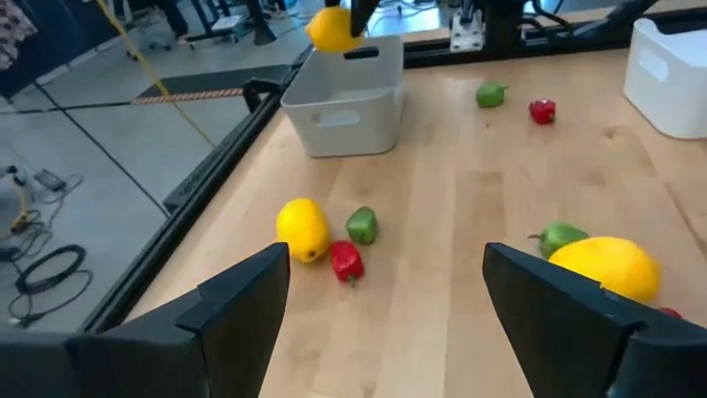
- Longest visible extent of the red pepper seen at 347,264?
- About 4.0cm.
